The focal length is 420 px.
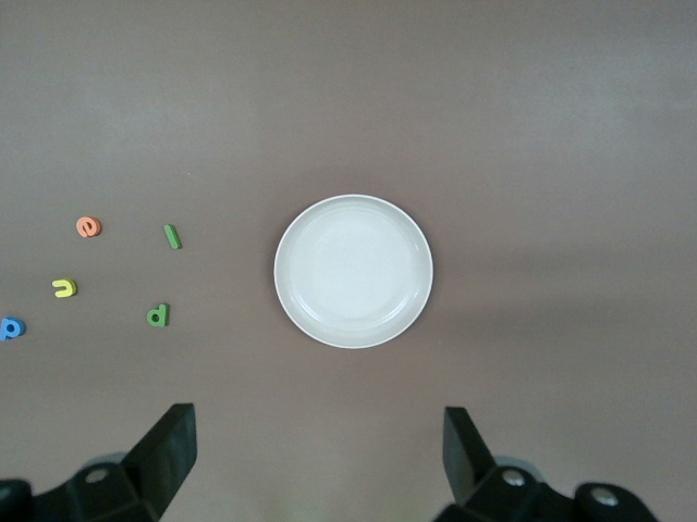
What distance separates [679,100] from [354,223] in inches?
16.52

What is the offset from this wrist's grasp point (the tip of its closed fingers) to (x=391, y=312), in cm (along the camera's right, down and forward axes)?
(6.3, 0.6, 38.9)

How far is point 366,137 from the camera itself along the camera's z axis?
515 mm

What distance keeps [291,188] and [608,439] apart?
56.6cm

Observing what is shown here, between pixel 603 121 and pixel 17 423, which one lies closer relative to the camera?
pixel 603 121

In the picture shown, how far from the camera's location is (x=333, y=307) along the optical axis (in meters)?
0.555

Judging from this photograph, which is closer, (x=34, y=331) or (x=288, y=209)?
(x=288, y=209)

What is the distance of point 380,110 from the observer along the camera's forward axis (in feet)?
1.669

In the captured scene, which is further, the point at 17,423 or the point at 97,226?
the point at 17,423

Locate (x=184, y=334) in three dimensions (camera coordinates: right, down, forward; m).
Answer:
(-0.226, 0.097, 0.569)

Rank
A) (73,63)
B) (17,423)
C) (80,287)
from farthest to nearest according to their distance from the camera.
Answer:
(17,423) > (80,287) > (73,63)

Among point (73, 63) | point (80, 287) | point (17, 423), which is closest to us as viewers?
point (73, 63)

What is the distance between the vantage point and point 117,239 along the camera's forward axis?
0.542 m

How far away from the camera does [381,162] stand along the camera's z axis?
521 mm

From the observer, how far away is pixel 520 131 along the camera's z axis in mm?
513

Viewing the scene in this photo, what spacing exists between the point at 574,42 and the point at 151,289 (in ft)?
1.995

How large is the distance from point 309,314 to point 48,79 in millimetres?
427

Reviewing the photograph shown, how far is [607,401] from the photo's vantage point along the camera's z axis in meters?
0.585

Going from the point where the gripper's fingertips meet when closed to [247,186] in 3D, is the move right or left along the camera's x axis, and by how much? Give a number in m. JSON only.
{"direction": "left", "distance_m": 0.119}

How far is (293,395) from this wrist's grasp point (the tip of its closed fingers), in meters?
0.447

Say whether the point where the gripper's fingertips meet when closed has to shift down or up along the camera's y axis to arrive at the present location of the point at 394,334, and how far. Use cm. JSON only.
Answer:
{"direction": "down", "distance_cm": 3.3}

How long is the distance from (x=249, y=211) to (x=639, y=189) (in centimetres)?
49.3

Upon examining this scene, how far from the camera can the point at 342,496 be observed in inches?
24.45

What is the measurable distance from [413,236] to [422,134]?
12.5 centimetres

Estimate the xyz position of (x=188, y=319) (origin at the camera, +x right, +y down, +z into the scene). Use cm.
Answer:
(-21.8, 7.6, 56.5)

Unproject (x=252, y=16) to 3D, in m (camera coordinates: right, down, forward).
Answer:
(-0.116, -0.287, 0.487)

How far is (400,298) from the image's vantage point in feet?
1.804
